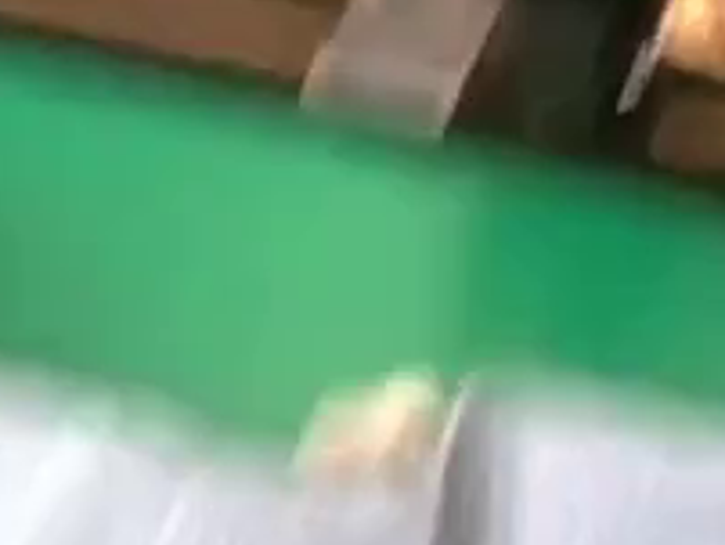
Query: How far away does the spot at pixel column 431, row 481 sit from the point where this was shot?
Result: About 28.3 centimetres from the camera.
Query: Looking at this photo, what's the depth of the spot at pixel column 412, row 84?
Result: The depth is 41.2 centimetres.
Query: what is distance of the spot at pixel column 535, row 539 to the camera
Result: Close to 26.4 centimetres.
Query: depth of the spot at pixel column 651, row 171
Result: About 38.3 centimetres from the camera.
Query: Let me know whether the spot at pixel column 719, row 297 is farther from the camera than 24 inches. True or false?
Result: False.
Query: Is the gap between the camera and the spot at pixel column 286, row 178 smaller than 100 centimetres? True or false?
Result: True.
